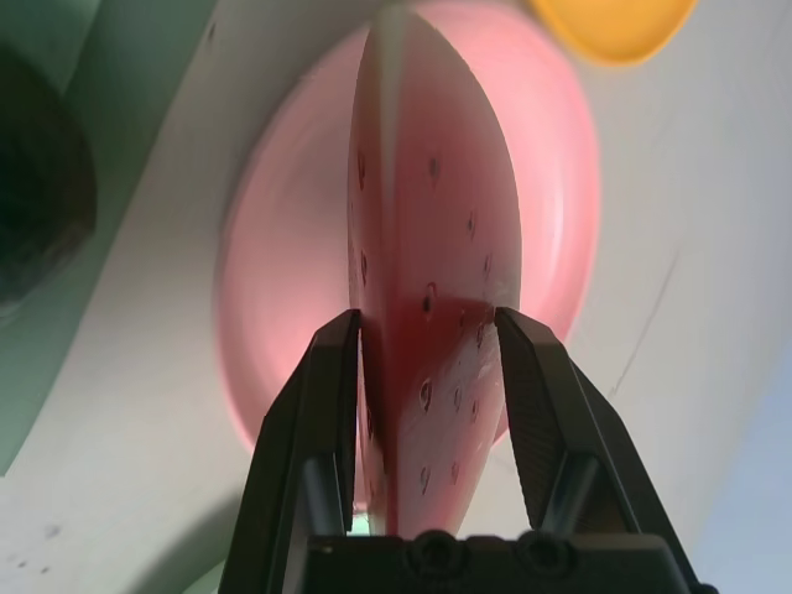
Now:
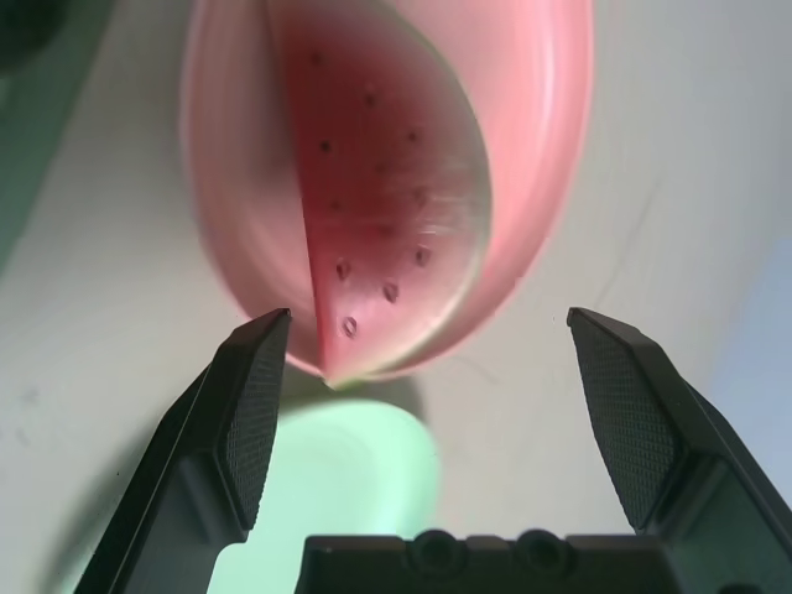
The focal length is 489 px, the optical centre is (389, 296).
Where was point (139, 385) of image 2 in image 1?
[158, 516]
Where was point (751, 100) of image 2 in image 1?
[767, 169]
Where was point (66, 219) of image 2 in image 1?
[90, 371]
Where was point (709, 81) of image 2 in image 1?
[721, 157]
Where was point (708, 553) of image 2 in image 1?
on the gripper
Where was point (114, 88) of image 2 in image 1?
[136, 248]
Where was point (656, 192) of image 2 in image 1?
[675, 268]
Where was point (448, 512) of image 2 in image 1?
out of view
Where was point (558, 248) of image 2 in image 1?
[577, 334]
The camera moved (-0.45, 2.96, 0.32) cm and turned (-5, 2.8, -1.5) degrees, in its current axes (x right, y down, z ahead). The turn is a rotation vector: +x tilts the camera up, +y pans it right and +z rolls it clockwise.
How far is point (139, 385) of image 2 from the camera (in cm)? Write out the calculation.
Match in image 1: (158, 516)
Lens distortion: small
Without the rotation = (158, 516) rotated by (5, -2.8, 1.5) degrees = (131, 465)
Shift in y = 465 - 385 = 80 px
Pixels from centre = 465 - 296 = 169 px
Depth = (focal length * move down - pixels from centre * move ahead) / shift = (489 * 2.96 - 169 * 0.32) / 80 = (1447.44 - 54.08) / 80 = 1393.36 / 80 = 17.4 cm
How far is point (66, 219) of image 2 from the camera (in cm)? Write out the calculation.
Match in image 1: (90, 371)
Lens distortion: small
Without the rotation = (90, 371) rotated by (5, -2.8, 1.5) degrees = (58, 321)
Shift in y = 321 - 219 = 102 px
Pixels from centre = 321 - 296 = 25 px
Depth = (focal length * move down - pixels from centre * move ahead) / shift = (489 * 2.96 - 25 * 0.32) / 102 = (1447.44 - 8) / 102 = 1439.44 / 102 = 14.1 cm
